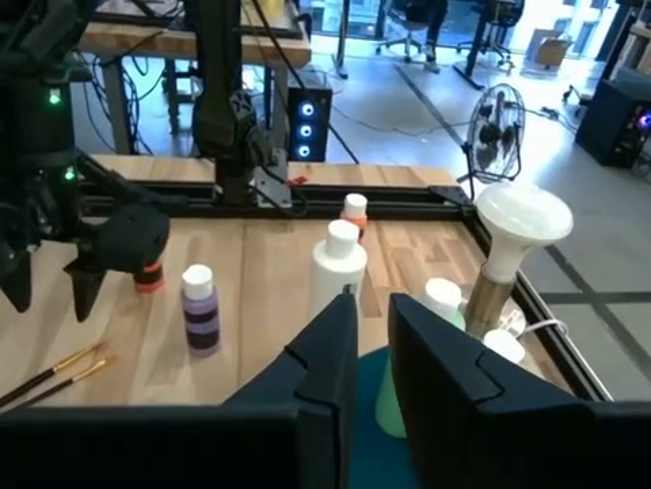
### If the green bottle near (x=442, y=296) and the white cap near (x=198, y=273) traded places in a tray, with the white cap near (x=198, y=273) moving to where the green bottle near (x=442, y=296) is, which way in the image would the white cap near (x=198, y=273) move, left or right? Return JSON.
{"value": "right"}

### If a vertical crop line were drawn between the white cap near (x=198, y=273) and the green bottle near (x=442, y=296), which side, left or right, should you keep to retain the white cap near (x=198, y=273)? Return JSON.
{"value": "left"}

